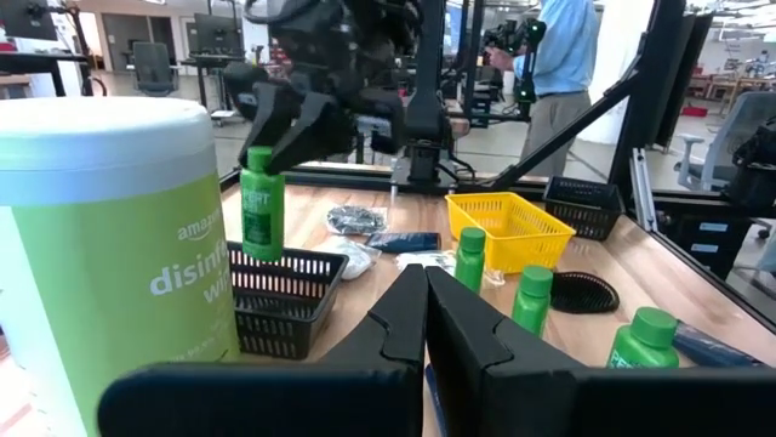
The small green bottle located at (258, 209) — real length? Round it. Don't use digits.
=> Four inches
teleop here, will the small green bottle located at (258, 209) fit between the pads at 0.6 inches open?
=> No
